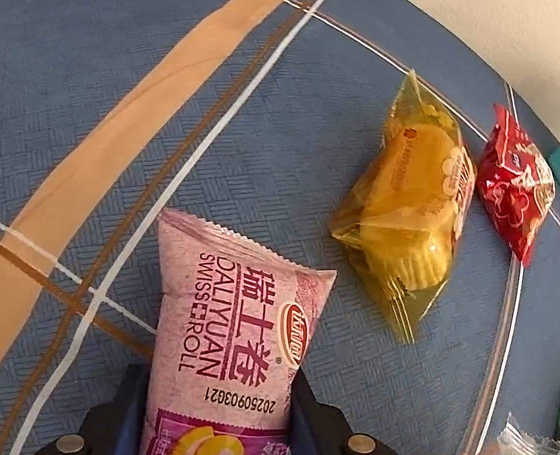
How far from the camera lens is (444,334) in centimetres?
16.6

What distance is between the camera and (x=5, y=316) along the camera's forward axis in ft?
0.325

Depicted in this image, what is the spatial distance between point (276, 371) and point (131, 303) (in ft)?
0.190

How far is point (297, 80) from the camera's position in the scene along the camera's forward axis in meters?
0.191

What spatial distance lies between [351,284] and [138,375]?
95mm

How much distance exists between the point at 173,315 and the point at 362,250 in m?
0.079

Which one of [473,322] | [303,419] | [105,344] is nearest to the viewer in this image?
[303,419]

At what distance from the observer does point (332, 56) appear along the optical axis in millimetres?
212

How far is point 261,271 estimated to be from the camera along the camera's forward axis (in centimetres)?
10.7

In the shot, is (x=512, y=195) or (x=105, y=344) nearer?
(x=105, y=344)

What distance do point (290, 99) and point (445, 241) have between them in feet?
0.340

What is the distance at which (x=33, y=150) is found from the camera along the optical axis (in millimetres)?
126

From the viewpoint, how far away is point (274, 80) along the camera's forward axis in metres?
0.185

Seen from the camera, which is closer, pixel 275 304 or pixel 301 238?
pixel 275 304

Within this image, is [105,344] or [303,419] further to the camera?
[105,344]

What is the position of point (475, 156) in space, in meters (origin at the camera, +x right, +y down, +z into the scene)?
(0.138, -0.053, 0.230)

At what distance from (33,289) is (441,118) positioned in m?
0.183

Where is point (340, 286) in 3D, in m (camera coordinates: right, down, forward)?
(0.026, 0.024, 0.153)

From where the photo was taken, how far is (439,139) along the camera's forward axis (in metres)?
0.148

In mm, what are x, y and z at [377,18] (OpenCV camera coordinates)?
(86, -171, 262)

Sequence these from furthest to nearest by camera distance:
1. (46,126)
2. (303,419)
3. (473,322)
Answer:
(473,322) → (46,126) → (303,419)

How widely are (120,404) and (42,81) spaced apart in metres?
0.150

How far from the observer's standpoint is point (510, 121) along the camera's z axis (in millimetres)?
199
